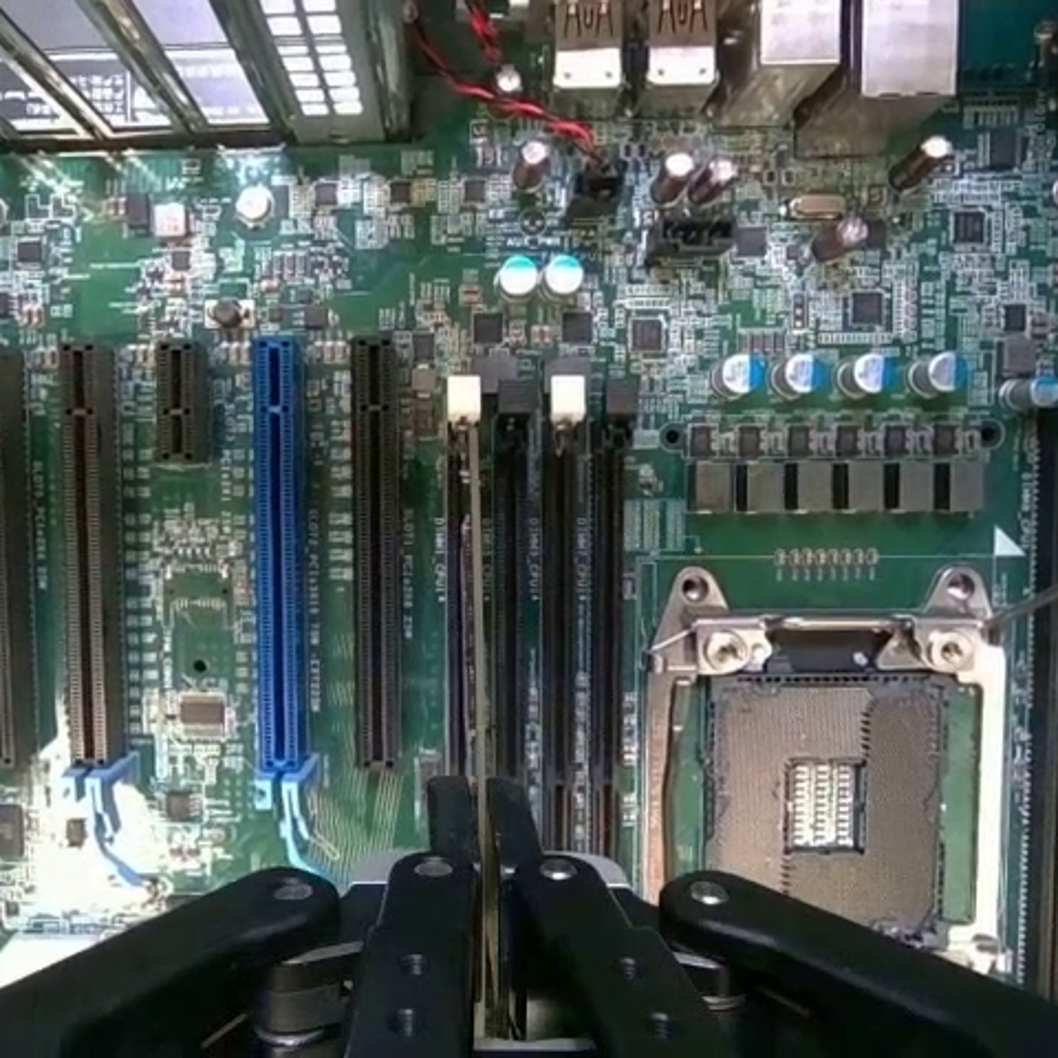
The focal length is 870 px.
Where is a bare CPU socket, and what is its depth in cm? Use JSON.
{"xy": [823, 796], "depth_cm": 18.5}
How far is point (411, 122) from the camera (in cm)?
18.2
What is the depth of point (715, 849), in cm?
18.6
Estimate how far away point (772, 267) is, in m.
0.181
